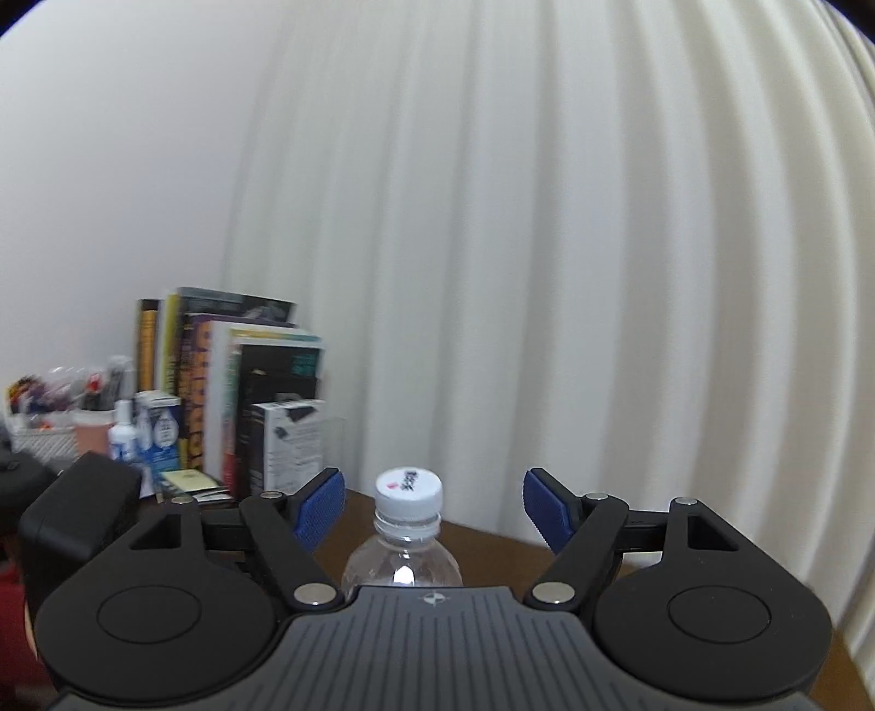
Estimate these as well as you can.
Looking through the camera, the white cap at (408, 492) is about 172 mm away.
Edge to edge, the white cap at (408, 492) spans 29 mm.
